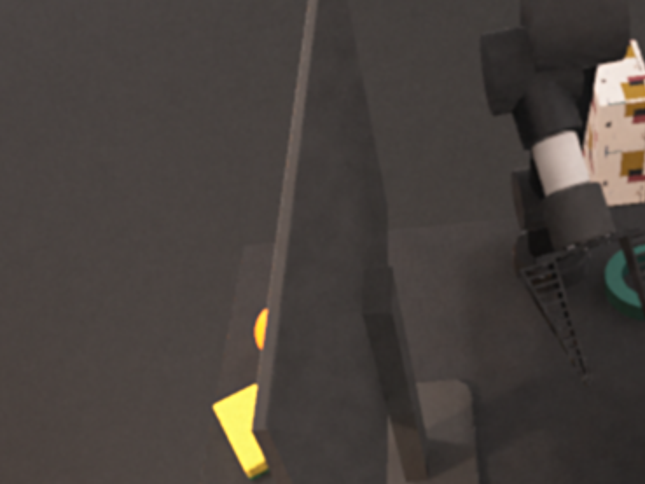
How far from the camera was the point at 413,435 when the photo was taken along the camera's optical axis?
804 millimetres

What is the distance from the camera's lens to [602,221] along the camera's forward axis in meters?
0.73

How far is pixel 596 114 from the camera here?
7.157 ft

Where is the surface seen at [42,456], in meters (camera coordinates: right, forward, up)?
(-0.700, 2.085, -0.541)

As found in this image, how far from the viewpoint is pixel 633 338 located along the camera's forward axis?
3.130ft

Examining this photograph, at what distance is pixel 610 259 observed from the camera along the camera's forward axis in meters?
1.02

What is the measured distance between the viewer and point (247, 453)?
920 millimetres

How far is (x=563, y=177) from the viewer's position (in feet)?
2.45

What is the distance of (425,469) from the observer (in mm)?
844

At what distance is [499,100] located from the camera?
763 millimetres
